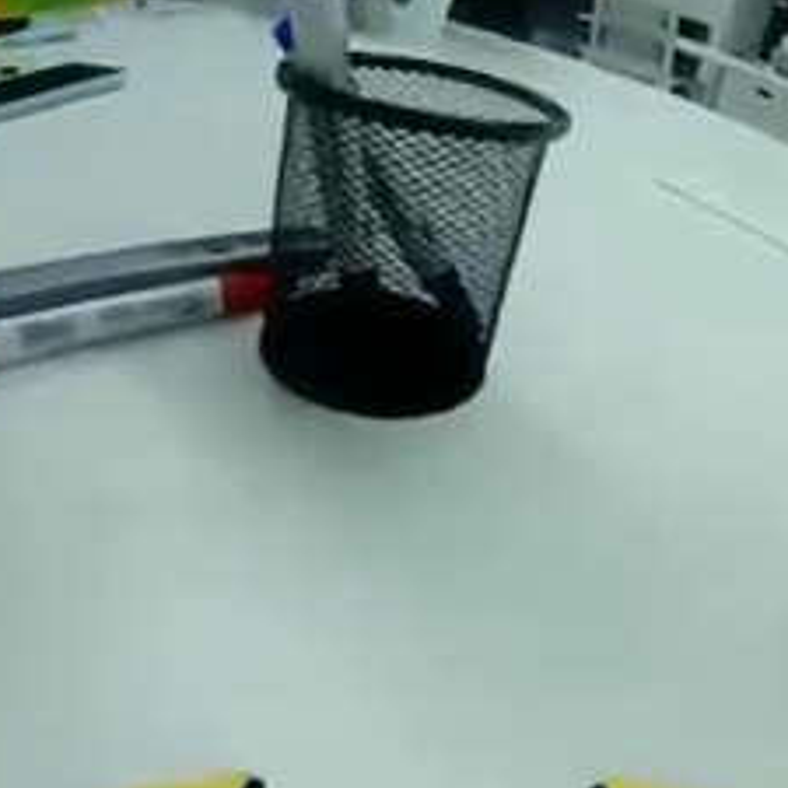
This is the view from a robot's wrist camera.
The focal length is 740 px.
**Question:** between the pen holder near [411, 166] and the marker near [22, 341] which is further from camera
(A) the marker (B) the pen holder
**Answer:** A

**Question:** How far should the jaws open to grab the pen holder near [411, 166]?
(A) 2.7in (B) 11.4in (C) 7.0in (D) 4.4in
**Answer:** A

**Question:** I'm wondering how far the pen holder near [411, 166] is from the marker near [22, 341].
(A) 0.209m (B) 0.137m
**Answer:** B

